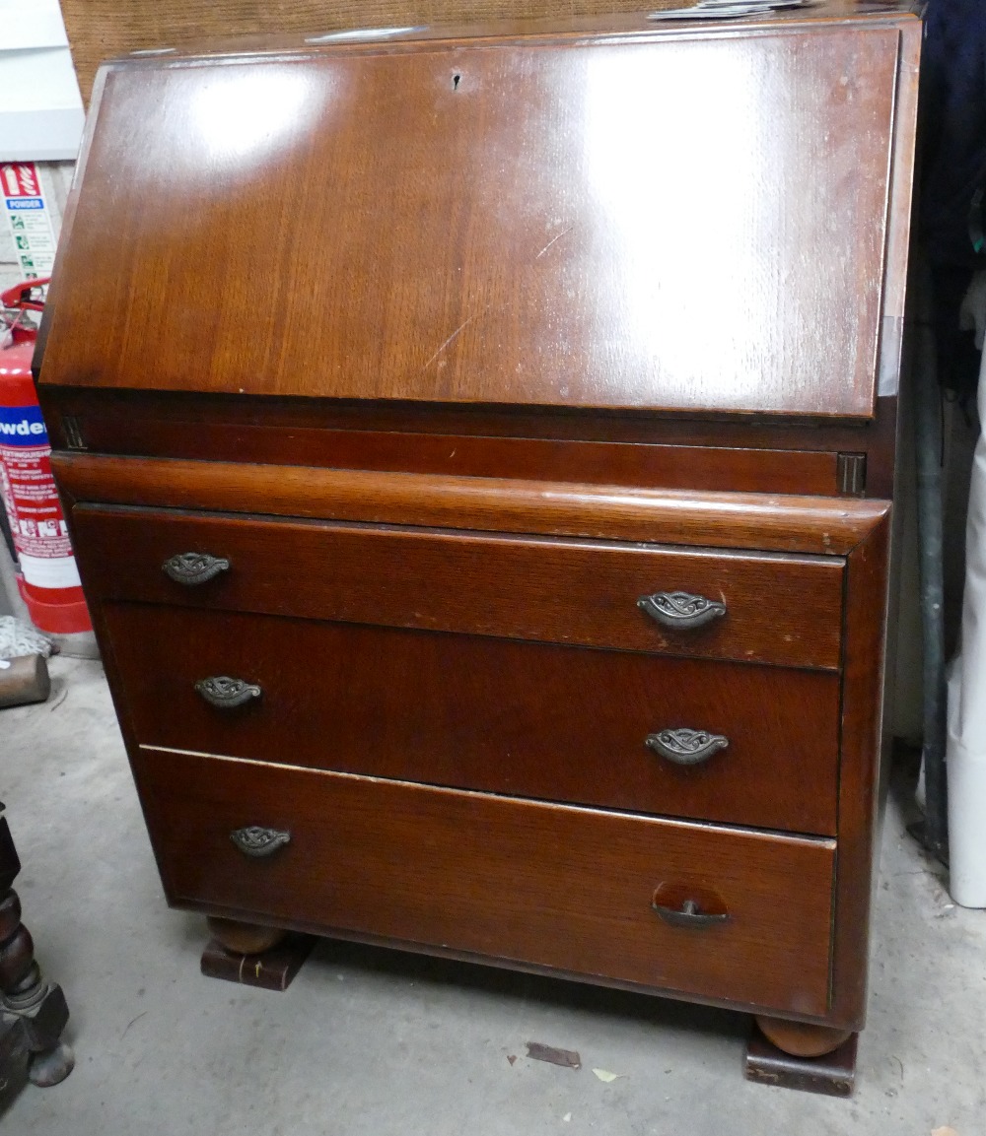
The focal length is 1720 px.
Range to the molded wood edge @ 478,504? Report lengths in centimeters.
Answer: 152.6 cm.
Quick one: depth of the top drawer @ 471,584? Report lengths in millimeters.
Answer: 1555 mm.
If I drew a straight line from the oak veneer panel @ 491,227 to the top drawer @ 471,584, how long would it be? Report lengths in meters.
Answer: 0.318 m.
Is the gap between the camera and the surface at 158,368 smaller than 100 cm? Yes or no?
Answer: No.
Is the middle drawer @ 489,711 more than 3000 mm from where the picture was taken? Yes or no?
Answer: No.
